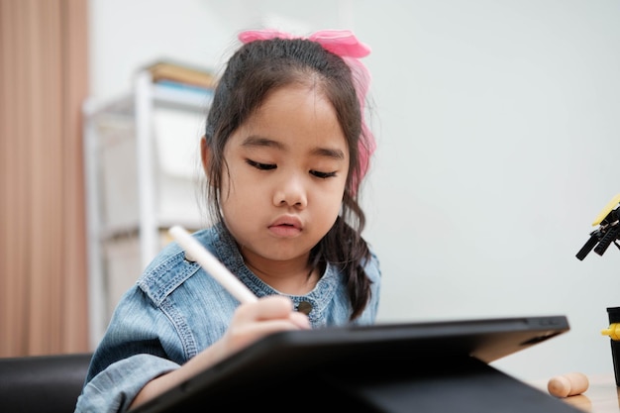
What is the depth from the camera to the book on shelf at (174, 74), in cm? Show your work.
Edge pixels: (142, 69), (216, 78)
Physical size parallel to the image plane: about 21.2 cm
Size in the image = sqrt((216 - 142)^2 + (78 - 69)^2) = 75 px
Focal length: about 640 px
Distance = focal length * physical size / size in the image = 640 * 21.2 / 75 = 180.9 cm
